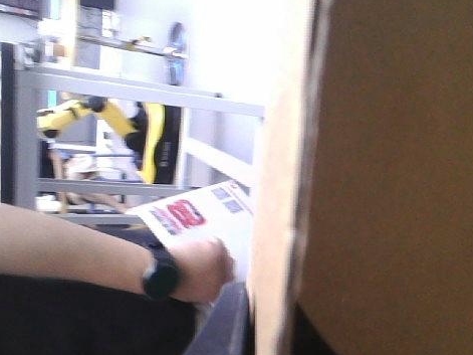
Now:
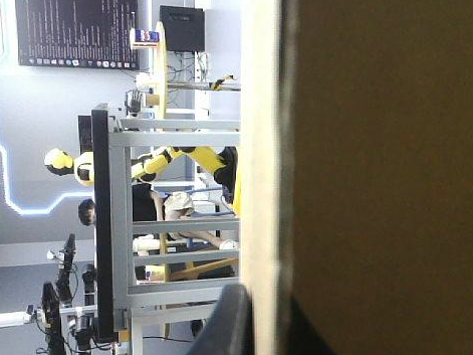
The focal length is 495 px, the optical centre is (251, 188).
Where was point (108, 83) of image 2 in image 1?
[4, 29]
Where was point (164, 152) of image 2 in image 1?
[69, 108]
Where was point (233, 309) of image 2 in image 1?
on the gripper
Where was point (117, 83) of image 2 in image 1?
[15, 30]
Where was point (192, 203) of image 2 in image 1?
[97, 167]
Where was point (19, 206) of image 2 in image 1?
out of view
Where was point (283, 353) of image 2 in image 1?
on the gripper
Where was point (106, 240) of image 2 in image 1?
[8, 189]
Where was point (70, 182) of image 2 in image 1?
out of view
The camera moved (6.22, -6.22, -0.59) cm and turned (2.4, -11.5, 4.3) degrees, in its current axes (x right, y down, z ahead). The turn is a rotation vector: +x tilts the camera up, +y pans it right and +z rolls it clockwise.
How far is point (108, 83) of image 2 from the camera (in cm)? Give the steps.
In image 1: (4, 29)
Lens distortion: small
Corrected for the turn = (4, 29) rotated by (-2.4, 11.5, -4.3) degrees = (111, 76)
Parallax in y = 76 - 83 = -7 px, too small to triangulate
Depth by eye ~ 508.5 cm
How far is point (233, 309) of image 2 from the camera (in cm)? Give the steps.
In image 1: it moves with the camera, so can't triangulate
Depth by eye ~ 10.1 cm
